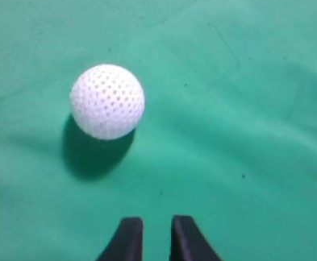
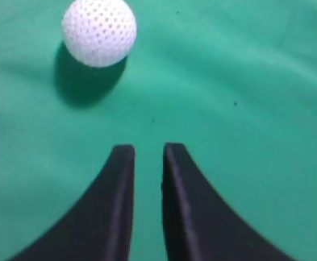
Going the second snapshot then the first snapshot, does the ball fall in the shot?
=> yes
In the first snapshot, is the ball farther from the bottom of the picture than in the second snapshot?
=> no
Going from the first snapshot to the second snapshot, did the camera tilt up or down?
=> down
